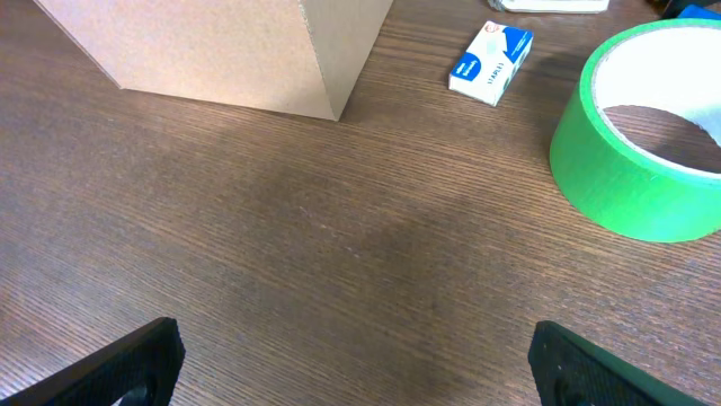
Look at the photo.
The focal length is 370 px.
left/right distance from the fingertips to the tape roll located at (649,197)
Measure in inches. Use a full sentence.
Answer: The side-to-side move that centers the gripper on the tape roll located at (649,197) is 4.7 in right.
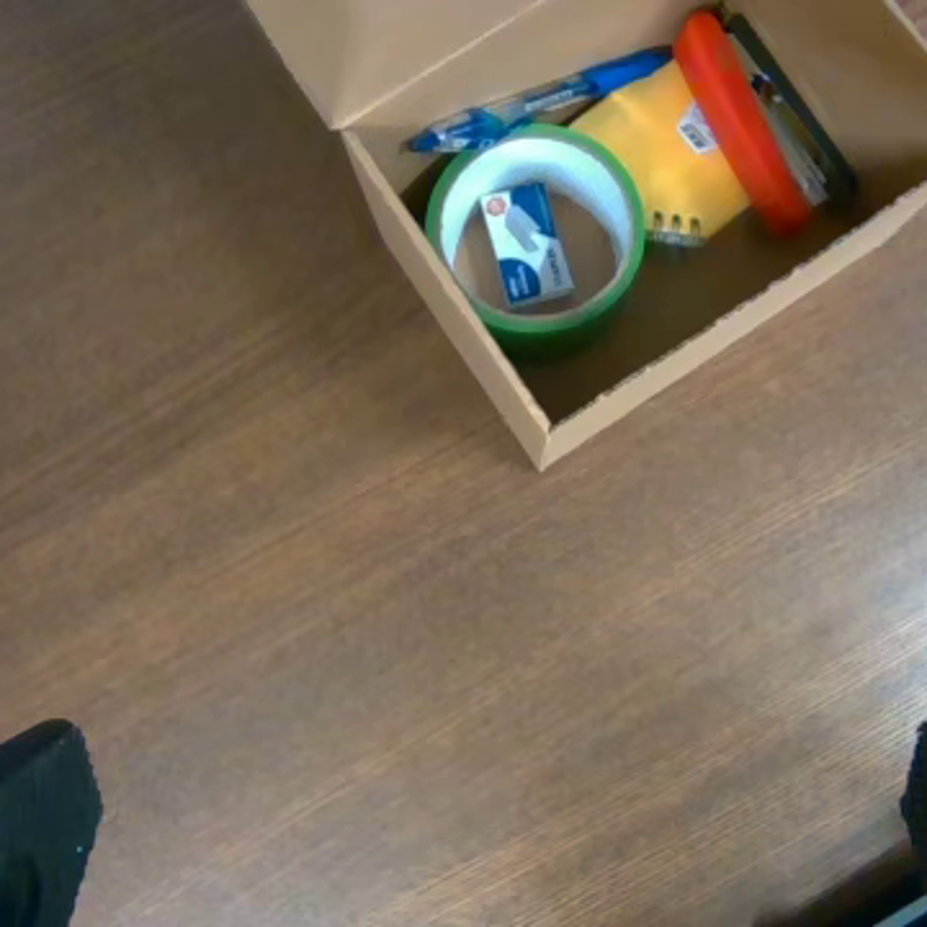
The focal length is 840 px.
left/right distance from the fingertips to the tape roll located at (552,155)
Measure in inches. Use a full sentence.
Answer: The side-to-side move that centers the gripper on the tape roll located at (552,155) is 0.7 in right.
